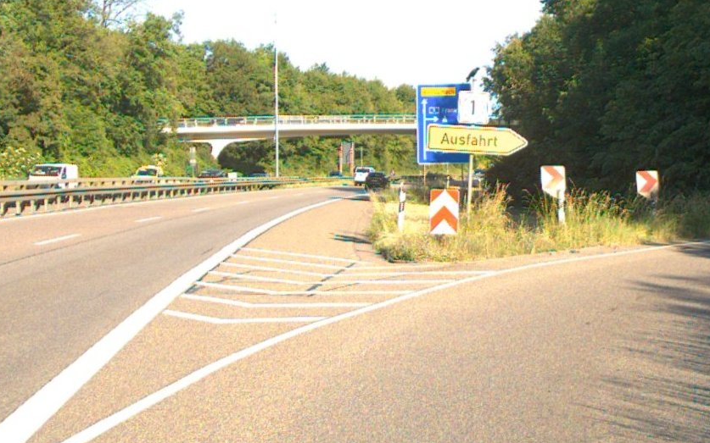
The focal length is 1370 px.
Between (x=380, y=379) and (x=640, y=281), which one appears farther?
(x=640, y=281)

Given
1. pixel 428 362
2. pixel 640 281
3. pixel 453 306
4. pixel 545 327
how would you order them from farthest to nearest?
1. pixel 640 281
2. pixel 453 306
3. pixel 545 327
4. pixel 428 362

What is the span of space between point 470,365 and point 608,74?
44529mm

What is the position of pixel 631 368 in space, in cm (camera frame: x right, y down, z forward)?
(240, 121, 1185)

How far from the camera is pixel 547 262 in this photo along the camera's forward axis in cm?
2448

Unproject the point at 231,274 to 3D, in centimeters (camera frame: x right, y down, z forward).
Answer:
(-179, 74, 1994)

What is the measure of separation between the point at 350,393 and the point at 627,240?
68.6 feet

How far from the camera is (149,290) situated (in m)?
17.3

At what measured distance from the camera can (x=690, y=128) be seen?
154 feet

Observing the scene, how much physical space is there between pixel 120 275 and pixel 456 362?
28.9 feet

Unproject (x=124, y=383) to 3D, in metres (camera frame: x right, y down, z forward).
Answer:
(-1.66, 1.11, 9.95)

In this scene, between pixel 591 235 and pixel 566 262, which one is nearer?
pixel 566 262

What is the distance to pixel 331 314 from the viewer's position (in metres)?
15.2

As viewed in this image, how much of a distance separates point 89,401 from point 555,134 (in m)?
51.6

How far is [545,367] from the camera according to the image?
11706 millimetres

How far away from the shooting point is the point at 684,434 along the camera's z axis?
28.9ft

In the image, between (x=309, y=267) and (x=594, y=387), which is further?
(x=309, y=267)

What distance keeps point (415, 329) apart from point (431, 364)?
2.49 m

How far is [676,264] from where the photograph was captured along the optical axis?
25.1m

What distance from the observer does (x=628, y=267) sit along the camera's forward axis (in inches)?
939

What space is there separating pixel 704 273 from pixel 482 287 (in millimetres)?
5923

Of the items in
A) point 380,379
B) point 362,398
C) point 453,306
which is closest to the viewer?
point 362,398

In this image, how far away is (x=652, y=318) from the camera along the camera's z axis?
1611 centimetres
